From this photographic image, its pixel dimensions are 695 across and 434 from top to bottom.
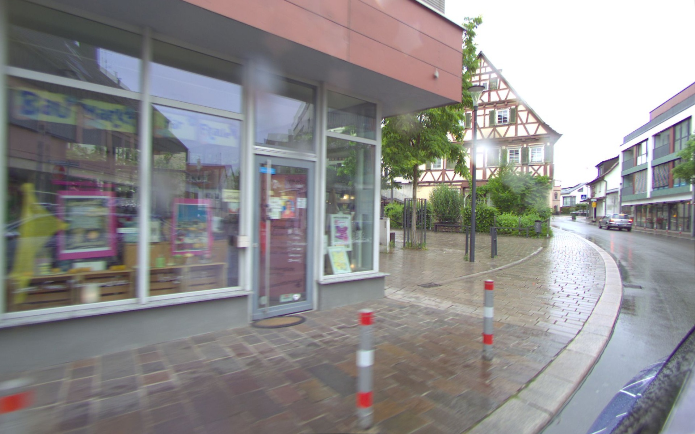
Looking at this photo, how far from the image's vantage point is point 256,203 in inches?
188

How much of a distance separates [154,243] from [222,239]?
33.2 inches

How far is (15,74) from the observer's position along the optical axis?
10.6ft

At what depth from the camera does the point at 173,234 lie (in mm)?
4351

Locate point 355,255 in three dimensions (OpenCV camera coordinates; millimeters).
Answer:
(226, 737, 6456)

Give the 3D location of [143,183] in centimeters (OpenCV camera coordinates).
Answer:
(-213, -30, 384)

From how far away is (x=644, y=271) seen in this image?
9.31 metres

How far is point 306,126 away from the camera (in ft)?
17.2

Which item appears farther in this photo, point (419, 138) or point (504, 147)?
point (504, 147)

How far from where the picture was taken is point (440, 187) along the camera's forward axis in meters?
26.8

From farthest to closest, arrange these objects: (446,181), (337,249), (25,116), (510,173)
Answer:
1. (446,181)
2. (510,173)
3. (337,249)
4. (25,116)

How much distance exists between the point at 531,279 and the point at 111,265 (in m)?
7.87

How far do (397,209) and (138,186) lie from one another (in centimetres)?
2300

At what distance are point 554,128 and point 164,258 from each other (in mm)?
27771

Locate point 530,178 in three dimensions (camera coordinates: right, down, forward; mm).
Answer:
(13174, -2351, 25244)

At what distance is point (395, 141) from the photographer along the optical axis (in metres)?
12.1

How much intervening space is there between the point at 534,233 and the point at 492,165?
8.21 m

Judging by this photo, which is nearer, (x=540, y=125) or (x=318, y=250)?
(x=318, y=250)

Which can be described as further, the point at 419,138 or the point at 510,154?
the point at 510,154

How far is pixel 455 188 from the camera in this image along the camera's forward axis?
1140 inches

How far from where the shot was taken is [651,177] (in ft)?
115

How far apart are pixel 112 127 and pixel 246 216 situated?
1713 millimetres

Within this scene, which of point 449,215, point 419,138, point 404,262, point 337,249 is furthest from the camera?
point 449,215
